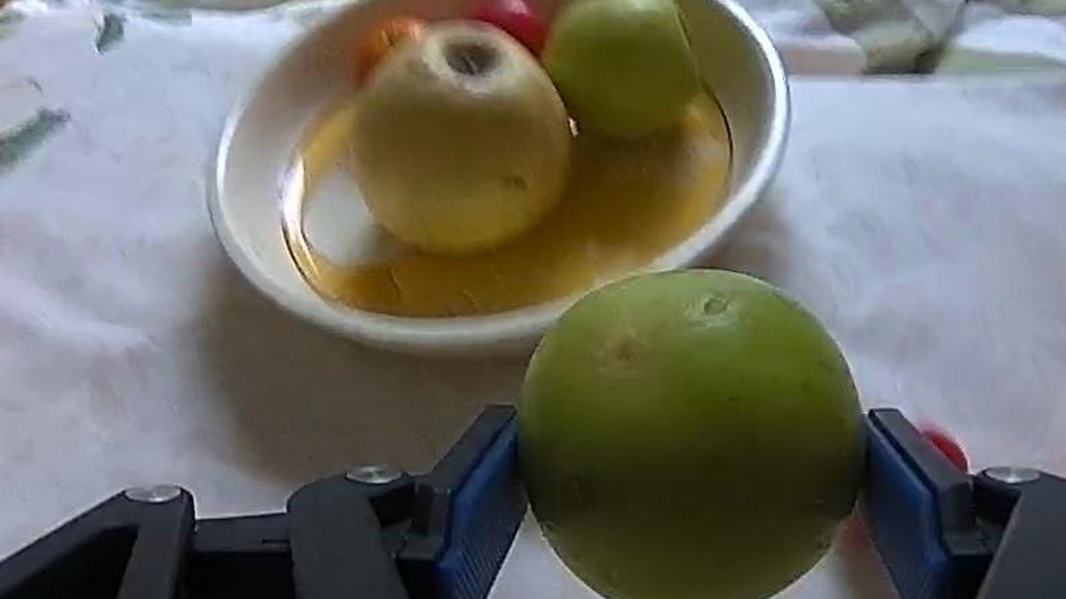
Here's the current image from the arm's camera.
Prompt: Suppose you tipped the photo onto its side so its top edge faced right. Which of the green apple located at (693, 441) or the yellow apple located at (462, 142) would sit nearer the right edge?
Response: The yellow apple

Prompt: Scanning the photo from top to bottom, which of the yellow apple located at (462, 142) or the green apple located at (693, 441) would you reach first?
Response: The yellow apple

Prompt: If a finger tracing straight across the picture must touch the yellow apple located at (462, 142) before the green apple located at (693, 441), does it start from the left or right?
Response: Left

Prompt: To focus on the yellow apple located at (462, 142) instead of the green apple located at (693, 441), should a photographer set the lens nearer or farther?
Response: Farther

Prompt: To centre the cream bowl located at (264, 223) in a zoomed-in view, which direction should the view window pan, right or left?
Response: Left

